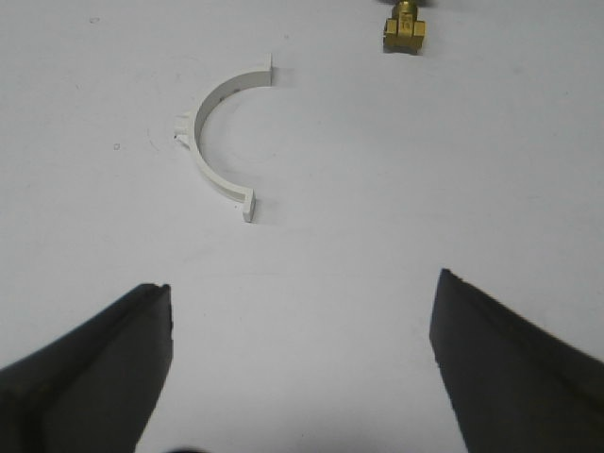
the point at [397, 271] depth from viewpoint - 35.0 cm.
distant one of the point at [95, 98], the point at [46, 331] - The point at [95, 98].
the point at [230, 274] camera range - 34.9 cm.
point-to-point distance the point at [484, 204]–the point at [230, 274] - 20.8 cm.
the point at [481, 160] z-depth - 38.6 cm.
